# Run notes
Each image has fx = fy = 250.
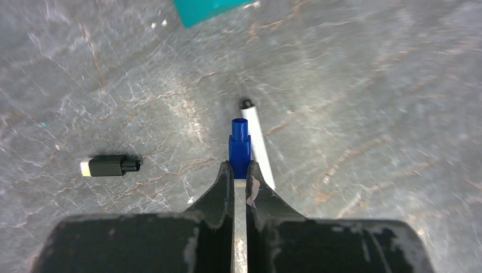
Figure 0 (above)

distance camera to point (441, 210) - 208 millimeters.
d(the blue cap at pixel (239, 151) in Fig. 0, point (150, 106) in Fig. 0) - 81 millimeters.
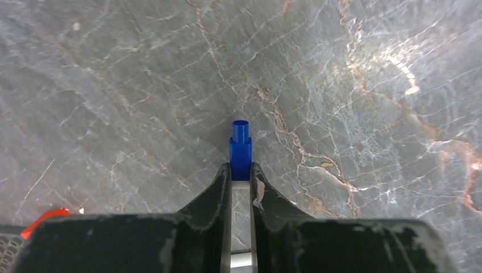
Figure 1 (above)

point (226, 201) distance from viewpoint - 91 millimeters.
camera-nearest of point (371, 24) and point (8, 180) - Point (371, 24).
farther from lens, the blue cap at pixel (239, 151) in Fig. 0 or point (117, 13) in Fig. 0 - Point (117, 13) in Fig. 0.
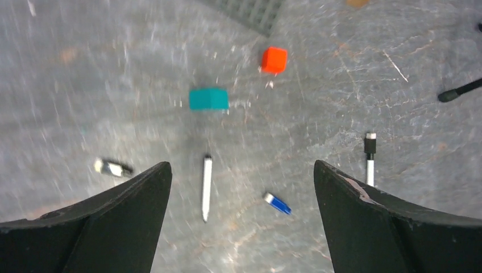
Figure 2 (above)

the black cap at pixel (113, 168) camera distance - 283 millimeters.
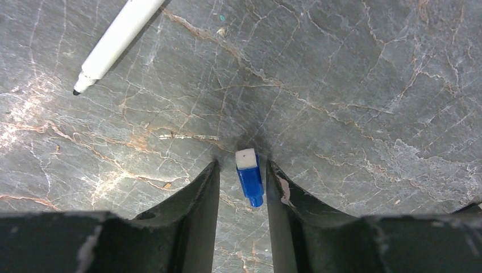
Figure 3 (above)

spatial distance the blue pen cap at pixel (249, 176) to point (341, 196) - 74 millimeters.
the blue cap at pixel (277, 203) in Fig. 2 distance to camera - 333 millimeters.
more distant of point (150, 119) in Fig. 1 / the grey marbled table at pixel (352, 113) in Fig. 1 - Point (150, 119) in Fig. 1.
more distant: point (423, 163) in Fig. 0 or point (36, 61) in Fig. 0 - Point (423, 163) in Fig. 0.
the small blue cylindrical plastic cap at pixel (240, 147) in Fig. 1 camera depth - 136 millimeters.
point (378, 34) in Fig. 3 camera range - 110 millimeters.
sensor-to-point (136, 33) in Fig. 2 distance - 292 millimeters.
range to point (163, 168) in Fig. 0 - 189 millimeters.
